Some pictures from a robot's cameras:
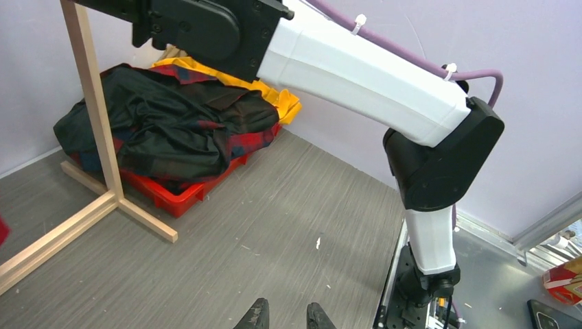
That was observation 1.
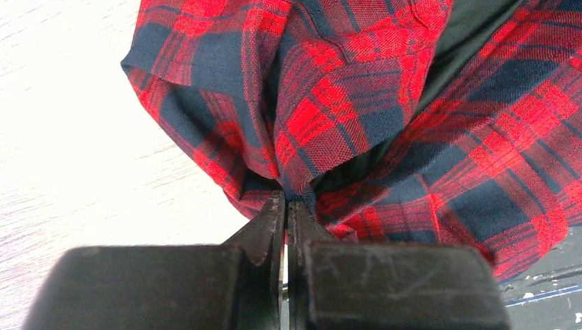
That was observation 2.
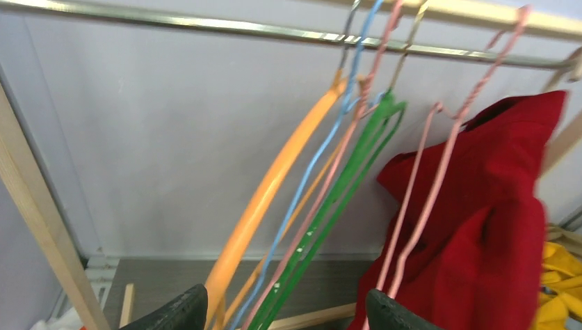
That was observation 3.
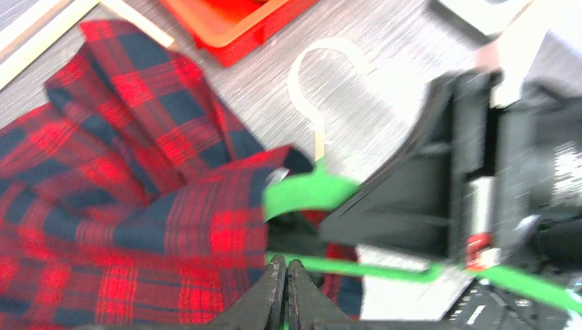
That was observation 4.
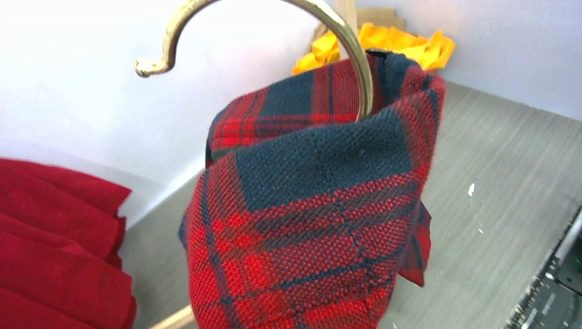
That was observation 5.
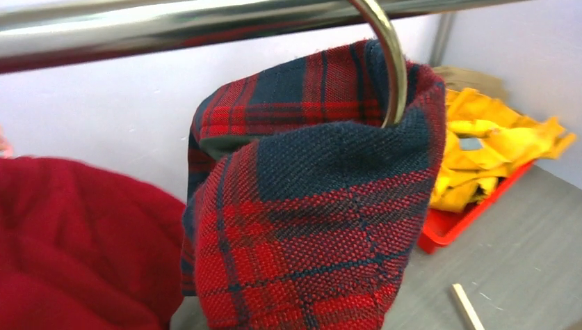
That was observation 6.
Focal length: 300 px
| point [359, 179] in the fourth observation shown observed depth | 0.364 m. |
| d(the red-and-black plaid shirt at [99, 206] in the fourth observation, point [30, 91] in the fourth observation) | 0.164 m. |
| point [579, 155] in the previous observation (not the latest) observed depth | 0.454 m. |
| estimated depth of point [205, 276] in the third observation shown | 0.570 m. |
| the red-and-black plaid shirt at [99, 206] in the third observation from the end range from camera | 0.307 m. |
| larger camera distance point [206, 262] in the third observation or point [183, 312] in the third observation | Point [206, 262] in the third observation. |
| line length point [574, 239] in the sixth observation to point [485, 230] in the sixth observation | 0.144 m. |
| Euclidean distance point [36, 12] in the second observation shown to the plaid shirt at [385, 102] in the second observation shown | 0.314 m. |
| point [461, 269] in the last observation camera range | 0.515 m. |
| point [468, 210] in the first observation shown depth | 0.762 m. |
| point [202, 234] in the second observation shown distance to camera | 0.289 m. |
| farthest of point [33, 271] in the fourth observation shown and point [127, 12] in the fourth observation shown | Point [127, 12] in the fourth observation shown. |
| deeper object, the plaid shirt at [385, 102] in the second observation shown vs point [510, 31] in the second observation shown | Point [510, 31] in the second observation shown. |
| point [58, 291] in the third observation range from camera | 0.504 m. |
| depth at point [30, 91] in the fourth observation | 0.339 m. |
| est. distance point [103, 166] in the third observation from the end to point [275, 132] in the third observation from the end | 0.189 m. |
